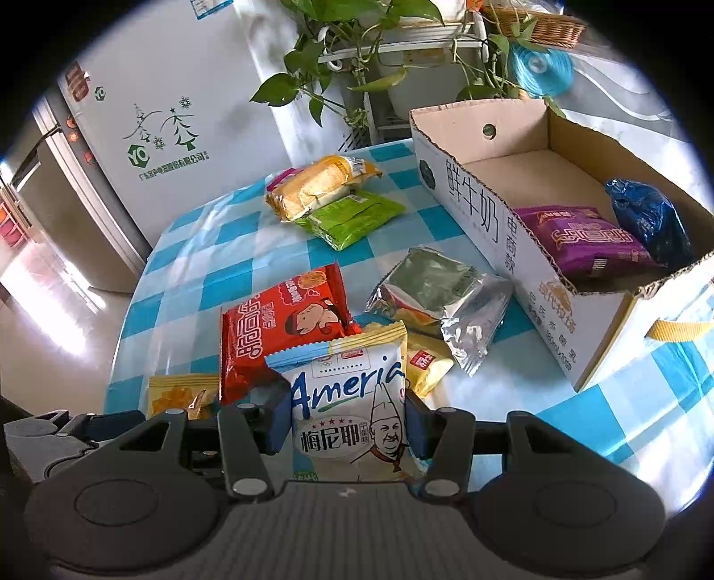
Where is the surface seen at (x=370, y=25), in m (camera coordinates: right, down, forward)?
(0.030, -0.383, 0.333)

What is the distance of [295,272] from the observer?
29.1 centimetres

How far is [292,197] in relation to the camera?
323mm

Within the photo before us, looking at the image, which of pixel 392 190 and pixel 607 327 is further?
pixel 392 190

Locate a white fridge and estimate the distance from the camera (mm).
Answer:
(179, 112), 431 mm

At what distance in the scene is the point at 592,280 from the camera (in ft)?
0.574

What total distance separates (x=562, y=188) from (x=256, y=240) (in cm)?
33.3

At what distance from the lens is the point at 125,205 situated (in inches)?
26.43

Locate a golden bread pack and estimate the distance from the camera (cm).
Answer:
(317, 188), 32.7 cm

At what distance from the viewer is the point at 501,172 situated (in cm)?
31.6

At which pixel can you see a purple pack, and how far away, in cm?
(580, 239), 17.3 cm

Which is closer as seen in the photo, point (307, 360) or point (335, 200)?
point (307, 360)

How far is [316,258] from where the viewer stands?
11.68 inches

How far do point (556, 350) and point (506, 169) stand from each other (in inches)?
9.28

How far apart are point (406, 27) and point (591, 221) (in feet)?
1.169

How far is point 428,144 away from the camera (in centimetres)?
27.3

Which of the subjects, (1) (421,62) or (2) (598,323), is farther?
(1) (421,62)

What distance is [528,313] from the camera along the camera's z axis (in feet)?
0.661

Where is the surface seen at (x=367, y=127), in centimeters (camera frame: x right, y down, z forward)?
(4.1, -38.5, 64.4)

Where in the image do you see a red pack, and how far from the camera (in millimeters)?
(286, 321), 214 millimeters

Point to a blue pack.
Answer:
(647,219)

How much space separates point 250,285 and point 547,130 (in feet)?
1.301

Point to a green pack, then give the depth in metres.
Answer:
(353, 219), 0.304 metres
